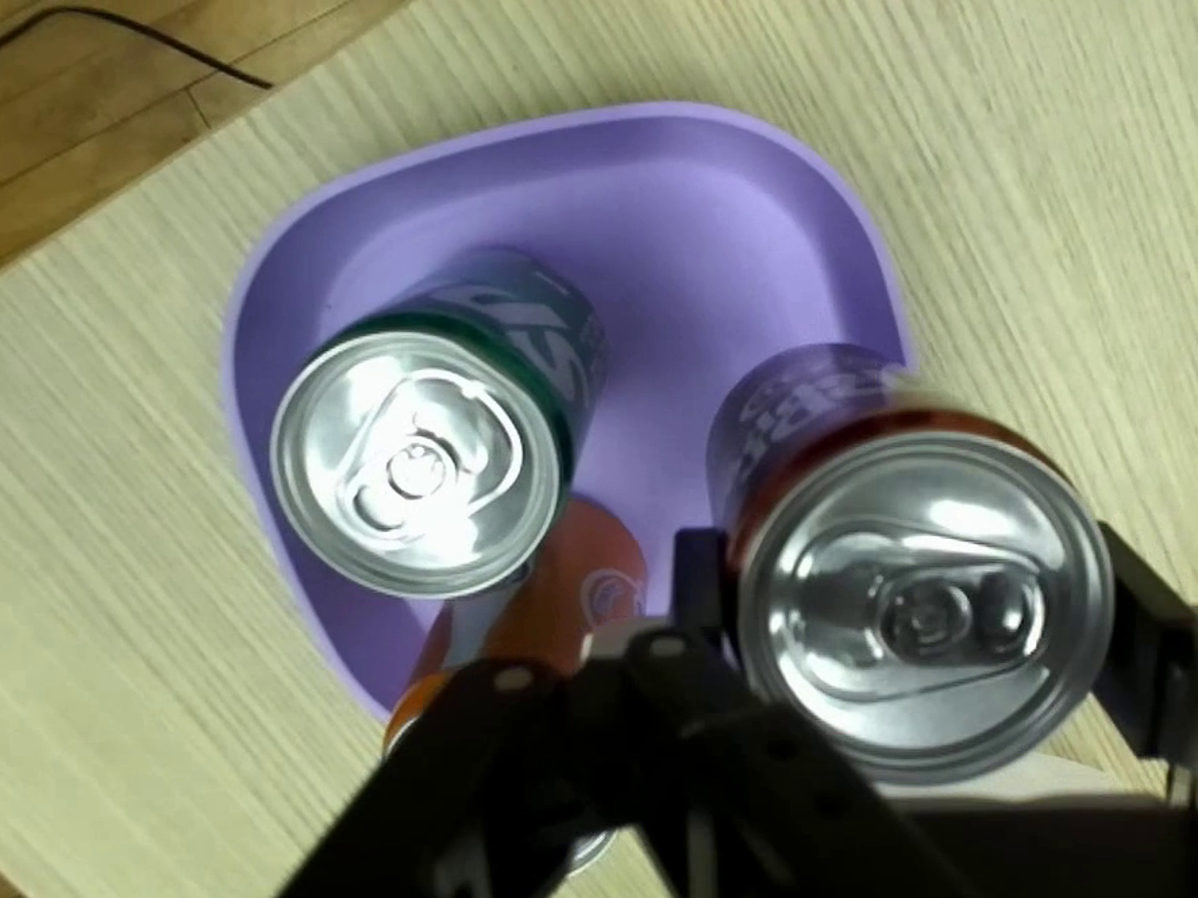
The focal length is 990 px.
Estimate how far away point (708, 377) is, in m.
0.29
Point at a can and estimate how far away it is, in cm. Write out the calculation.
Pixel: (430, 423)
Edges: (330, 343), (562, 501)
Size in pixels = sqrt((562 - 330)^2 + (501 - 343)^2) = 281 px
Actual size: about 5.0 cm
Depth = focal length * actual size / size in pixels = 990 * 5.0 / 281 = 17.6 cm
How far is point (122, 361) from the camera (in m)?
0.29
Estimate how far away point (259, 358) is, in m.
0.27
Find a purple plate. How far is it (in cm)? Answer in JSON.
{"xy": [670, 200], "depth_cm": 27.4}
